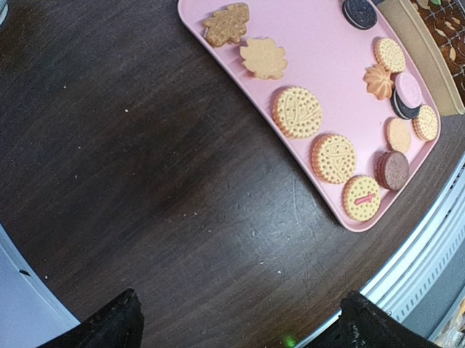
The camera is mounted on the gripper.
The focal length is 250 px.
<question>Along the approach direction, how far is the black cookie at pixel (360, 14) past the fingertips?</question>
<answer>21.6 cm.</answer>
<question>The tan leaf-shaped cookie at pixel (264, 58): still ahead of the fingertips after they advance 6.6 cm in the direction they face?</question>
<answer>Yes.</answer>
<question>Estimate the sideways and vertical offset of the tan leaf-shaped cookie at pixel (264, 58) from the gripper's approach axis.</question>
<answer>1.9 cm right and 10.5 cm up.</answer>
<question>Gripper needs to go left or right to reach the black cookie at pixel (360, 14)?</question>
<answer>Right.</answer>
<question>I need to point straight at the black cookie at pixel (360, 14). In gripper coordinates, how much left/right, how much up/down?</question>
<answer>13.9 cm right and 17.6 cm up.</answer>
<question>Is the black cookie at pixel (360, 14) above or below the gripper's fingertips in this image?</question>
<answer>Above.</answer>
